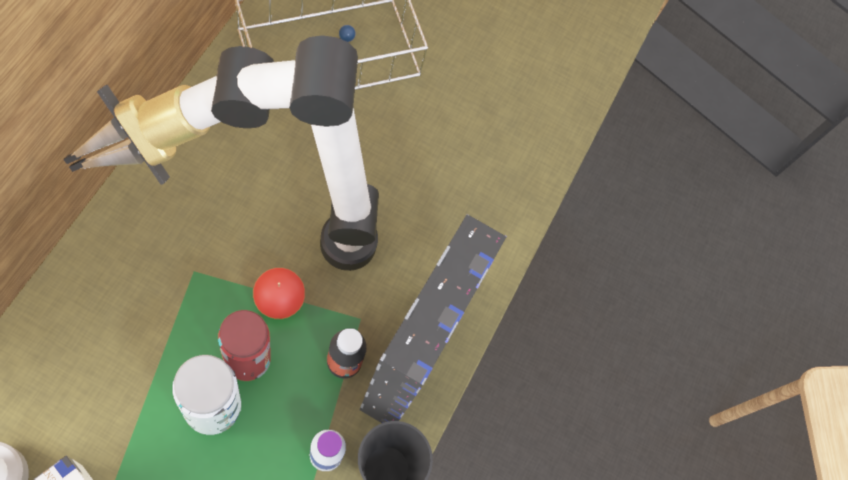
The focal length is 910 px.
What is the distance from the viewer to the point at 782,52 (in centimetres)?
234.5

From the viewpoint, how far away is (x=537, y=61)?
4.779 ft

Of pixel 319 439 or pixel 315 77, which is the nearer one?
pixel 315 77

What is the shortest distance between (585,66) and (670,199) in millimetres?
1120

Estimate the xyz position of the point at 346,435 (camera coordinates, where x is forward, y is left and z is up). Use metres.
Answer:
(1.197, 0.102, -0.258)

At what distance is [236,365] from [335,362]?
0.125 m

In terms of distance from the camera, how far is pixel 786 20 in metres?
2.782

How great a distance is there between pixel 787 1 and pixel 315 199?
208.6 centimetres

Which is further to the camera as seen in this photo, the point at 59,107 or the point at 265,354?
the point at 59,107

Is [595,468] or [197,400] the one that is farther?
[595,468]

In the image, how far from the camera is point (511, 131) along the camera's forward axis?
4.601ft

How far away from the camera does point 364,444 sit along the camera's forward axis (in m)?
1.104

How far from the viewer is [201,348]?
1.210 m

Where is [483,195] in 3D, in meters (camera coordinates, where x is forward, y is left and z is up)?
(1.355, -0.089, 0.067)

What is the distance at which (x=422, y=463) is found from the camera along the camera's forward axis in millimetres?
1129

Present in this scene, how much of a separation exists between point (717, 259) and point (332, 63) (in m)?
1.822

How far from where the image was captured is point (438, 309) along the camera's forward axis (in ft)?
3.227

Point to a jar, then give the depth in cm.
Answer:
[245,344], 108.5 cm
